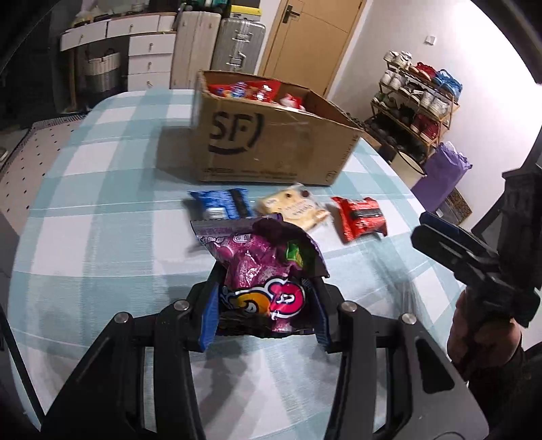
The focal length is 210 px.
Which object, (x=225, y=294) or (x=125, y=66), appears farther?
(x=125, y=66)

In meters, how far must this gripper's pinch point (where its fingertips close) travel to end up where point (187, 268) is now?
0.08

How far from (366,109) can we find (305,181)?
7.088 feet

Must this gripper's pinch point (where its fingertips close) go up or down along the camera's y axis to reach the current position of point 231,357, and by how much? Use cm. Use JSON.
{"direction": "down", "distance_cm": 7.5}

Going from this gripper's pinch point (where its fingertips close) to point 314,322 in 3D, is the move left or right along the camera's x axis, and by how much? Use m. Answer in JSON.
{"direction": "right", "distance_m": 0.022}

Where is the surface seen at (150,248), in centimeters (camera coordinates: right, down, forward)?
(-10.5, 3.3, 16.9)

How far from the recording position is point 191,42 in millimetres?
1042

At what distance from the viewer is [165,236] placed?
182 mm

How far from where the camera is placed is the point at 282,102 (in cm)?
27.3

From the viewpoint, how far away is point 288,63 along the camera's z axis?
6.006 ft

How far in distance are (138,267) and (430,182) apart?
62.44 inches

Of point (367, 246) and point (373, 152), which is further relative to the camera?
point (373, 152)

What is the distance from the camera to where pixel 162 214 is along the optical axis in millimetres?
197

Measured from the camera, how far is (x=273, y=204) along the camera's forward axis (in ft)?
0.74

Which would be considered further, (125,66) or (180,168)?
(125,66)

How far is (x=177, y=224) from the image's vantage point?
0.637ft

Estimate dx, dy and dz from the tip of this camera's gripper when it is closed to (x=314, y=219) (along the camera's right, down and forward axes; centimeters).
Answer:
(5.4, -2.8, 9.6)

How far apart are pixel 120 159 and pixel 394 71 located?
1917mm

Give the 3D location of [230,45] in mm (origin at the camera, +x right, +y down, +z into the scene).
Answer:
(-255, -1221, 1147)

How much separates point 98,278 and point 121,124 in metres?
0.29

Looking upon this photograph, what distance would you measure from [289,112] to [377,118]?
6.088 feet

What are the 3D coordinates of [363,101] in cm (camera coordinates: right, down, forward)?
(107.2, -120.8, 185.7)

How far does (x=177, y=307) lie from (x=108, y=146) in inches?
11.76

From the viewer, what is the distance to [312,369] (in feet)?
0.44

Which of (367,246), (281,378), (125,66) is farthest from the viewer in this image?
(125,66)

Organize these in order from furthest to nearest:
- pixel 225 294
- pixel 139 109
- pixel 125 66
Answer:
pixel 125 66 → pixel 139 109 → pixel 225 294

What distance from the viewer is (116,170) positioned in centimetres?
21.6
